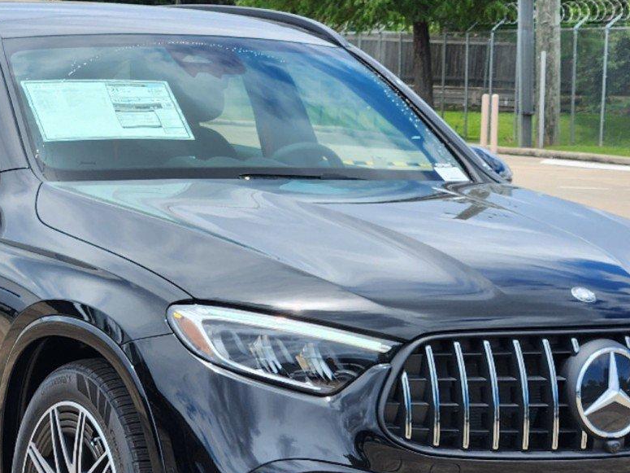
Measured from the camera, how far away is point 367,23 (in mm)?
54079

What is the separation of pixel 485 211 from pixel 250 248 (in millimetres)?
901

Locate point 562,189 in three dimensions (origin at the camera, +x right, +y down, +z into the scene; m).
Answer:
(3.26, -0.62, 24.83)

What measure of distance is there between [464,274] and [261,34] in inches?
75.4

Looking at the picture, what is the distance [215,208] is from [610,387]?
109cm

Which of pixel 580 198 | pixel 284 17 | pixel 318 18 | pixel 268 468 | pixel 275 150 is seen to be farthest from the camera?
pixel 318 18

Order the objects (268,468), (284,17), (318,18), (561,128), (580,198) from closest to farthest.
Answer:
1. (268,468)
2. (284,17)
3. (580,198)
4. (561,128)
5. (318,18)

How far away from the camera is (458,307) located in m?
4.04

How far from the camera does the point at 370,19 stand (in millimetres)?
53866

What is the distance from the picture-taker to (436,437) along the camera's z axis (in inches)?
155

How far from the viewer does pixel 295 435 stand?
3888 millimetres

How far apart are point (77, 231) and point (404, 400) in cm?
101

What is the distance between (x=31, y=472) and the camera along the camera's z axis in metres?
4.50

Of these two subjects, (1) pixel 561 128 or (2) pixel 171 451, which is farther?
(1) pixel 561 128

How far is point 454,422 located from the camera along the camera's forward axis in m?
3.95

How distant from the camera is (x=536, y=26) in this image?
38847 mm

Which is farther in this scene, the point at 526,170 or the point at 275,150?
the point at 526,170

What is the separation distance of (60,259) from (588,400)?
4.29 ft

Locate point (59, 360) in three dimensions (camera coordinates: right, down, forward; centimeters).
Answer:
(-62, 30, 451)

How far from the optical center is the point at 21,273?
4.54 metres

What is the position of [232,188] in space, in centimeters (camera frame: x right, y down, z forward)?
(-22, -13, 487)

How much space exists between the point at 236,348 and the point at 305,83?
1.87 metres

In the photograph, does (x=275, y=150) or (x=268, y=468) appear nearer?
(x=268, y=468)
